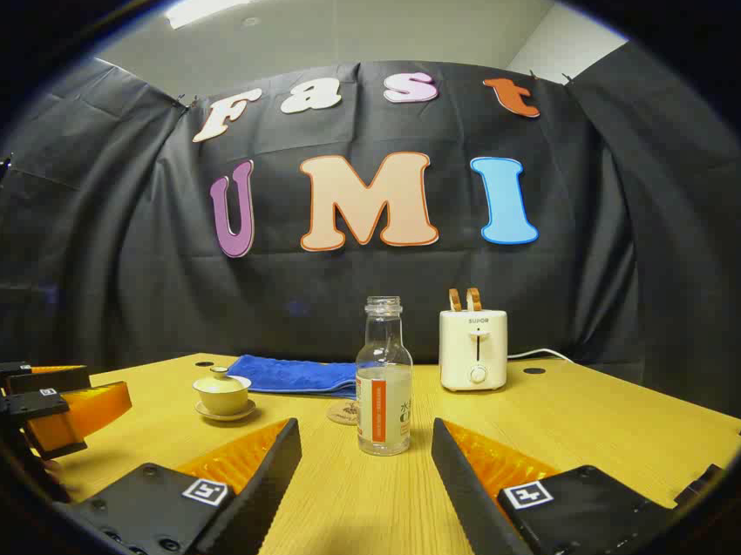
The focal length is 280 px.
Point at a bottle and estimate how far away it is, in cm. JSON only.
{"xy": [384, 378], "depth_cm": 27.2}
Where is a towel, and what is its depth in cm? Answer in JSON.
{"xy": [290, 374], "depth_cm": 54.4}
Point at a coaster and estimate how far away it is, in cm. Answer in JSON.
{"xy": [343, 412], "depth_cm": 41.2}
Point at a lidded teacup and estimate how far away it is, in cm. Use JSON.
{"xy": [222, 394], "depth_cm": 32.7}
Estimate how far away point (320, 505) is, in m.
0.18
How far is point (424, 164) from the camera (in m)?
0.70
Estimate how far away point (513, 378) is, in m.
0.55
